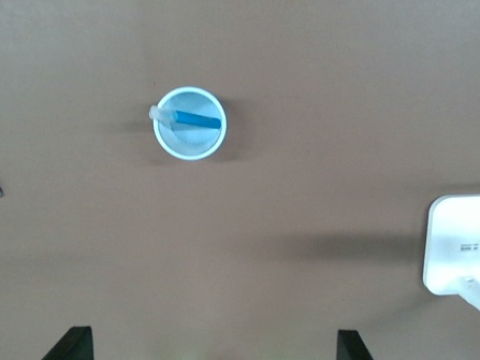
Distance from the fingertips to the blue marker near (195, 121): 43 centimetres.
